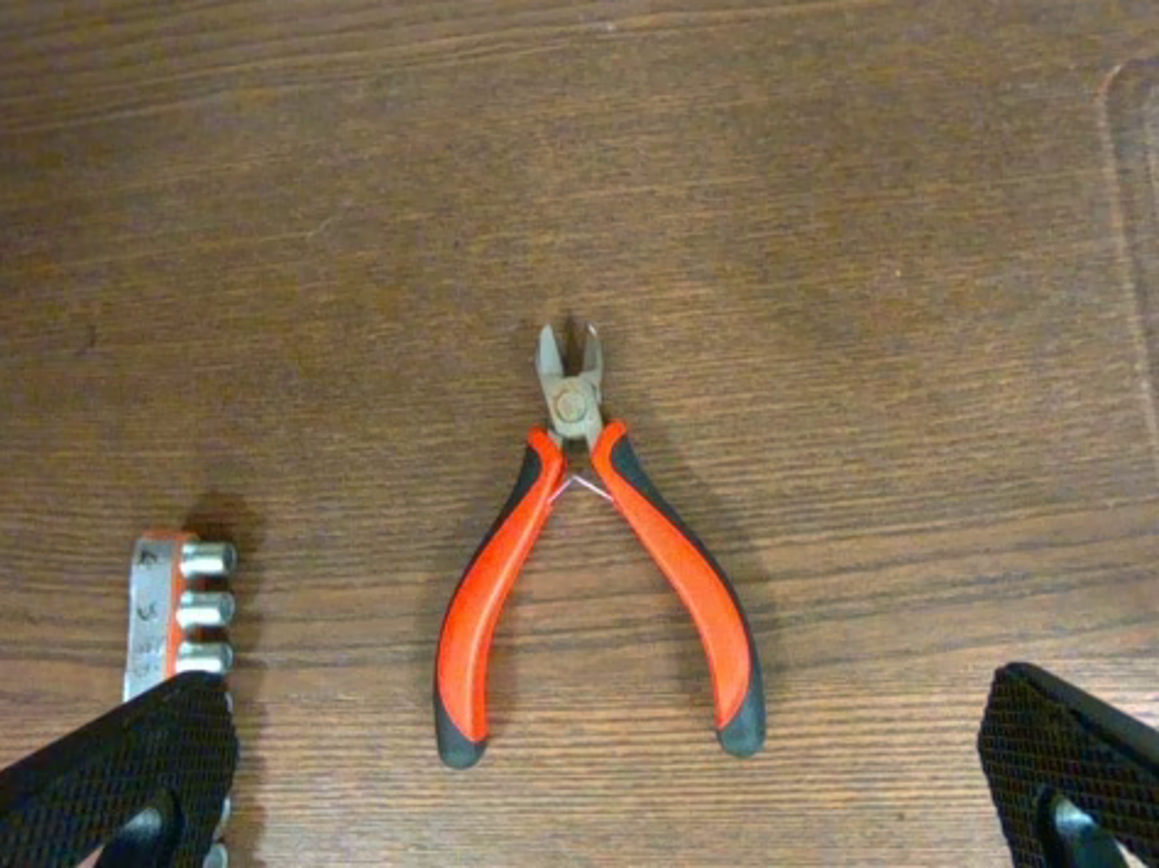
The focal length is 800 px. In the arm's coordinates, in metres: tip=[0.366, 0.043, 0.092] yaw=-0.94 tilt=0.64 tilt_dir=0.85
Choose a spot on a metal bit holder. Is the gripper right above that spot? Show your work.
Metal bit holder: pixel (179, 610)
Spot straight below the gripper: (674, 635)
Error right in the picture ≈ -0.122 m
Error up in the picture ≈ 0.004 m
Picture right, in the arm's axes = (cos(yaw), sin(yaw)) = (cos(-0.94), sin(-0.94)) = (0.590, -0.808)
Picture up, in the arm's axes = (-sin(yaw), cos(yaw)) = (0.808, 0.590)
Move = error right × picture right + error up × picture up = -0.122 × (0.590, -0.808) + 0.004 × (0.808, 0.590) = (-0.069, 0.101) m
New position = tip + move = (0.366, 0.043) + (-0.069, 0.101) = (0.297, 0.144) m
Length of the move = √((-0.069)² + 0.101²) = 0.122 m
Lined up (within 0.02 m)? 0.122 ≥ 0.02, so no
